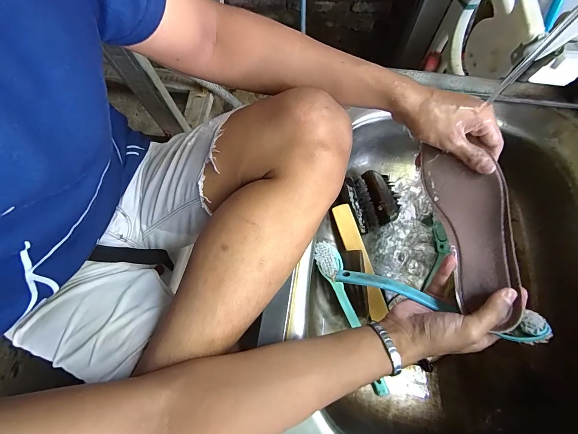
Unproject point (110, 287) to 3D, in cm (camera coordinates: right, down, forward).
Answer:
(-25.0, 9.8, 40.5)

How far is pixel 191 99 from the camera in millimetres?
1017

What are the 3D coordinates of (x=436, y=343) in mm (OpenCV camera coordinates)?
(153, 131, 301)

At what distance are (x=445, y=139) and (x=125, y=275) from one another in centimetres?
47.5

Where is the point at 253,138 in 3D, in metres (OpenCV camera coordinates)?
(-0.040, -0.088, 0.326)

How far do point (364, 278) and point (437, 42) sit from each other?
0.930 meters

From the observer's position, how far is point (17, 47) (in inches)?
6.60

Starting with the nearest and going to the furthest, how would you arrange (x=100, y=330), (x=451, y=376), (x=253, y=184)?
(x=253, y=184), (x=100, y=330), (x=451, y=376)

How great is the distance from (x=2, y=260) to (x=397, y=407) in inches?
19.34

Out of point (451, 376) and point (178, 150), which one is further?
point (451, 376)

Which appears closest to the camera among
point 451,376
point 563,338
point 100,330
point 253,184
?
point 253,184

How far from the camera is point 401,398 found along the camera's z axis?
17.05 inches

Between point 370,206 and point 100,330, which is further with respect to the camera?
point 370,206

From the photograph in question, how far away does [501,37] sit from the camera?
0.667 meters

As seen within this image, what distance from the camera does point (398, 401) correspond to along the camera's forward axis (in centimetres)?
43.1

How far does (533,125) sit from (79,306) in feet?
2.300

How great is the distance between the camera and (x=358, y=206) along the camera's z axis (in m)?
0.500

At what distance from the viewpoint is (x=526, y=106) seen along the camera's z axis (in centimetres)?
44.8

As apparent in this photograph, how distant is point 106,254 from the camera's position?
15.93 inches

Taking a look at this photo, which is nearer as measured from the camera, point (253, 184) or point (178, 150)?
point (253, 184)

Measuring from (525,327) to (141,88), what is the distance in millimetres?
833

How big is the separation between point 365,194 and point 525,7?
557 mm

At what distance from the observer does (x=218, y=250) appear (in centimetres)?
30.9
